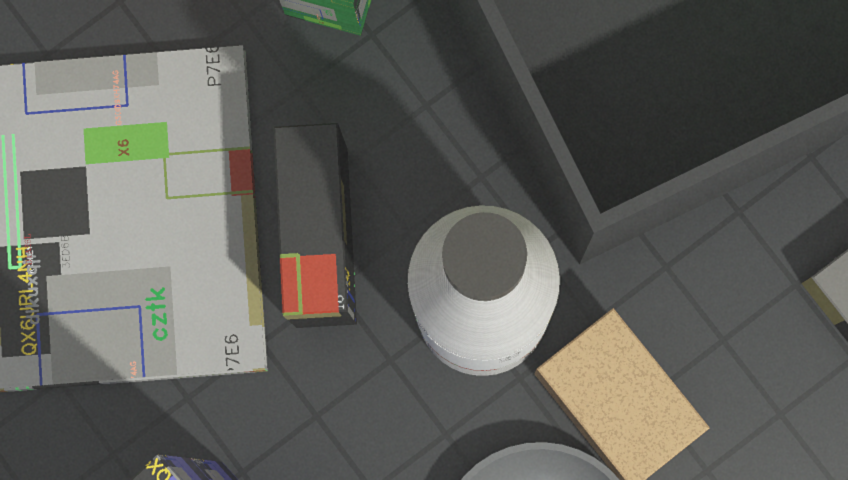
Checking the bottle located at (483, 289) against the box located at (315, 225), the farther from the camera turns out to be the box.
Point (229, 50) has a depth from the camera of 976 mm.
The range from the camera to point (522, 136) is 949 mm.
